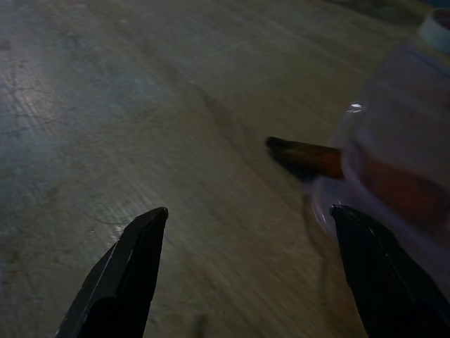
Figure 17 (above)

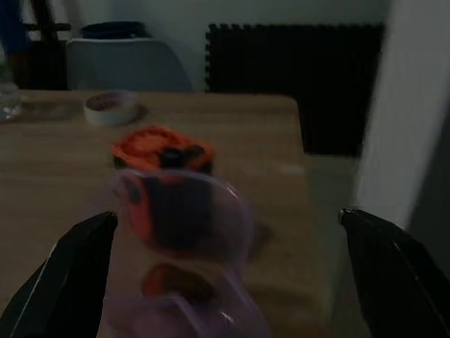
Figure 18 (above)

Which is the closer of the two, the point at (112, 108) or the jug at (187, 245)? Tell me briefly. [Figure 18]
Closer: the jug at (187, 245)
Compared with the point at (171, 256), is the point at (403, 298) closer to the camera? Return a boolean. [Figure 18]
True
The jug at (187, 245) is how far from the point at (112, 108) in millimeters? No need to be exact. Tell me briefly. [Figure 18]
Straight line: 341 mm.
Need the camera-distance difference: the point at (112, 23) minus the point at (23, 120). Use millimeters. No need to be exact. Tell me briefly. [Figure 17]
Something like 110 mm.
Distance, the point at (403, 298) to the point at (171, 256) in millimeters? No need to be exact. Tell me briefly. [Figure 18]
I'd say 251 mm.
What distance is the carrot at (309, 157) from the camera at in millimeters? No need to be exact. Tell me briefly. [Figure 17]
Estimated at 198 mm.
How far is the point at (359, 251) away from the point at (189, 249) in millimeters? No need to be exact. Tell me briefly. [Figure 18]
About 225 mm apart.
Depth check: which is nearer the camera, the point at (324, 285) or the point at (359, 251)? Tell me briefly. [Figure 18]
Should be the point at (359, 251).
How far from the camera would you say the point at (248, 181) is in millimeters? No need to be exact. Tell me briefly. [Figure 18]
429 mm.
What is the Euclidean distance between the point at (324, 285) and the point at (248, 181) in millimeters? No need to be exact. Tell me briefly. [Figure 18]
~151 mm
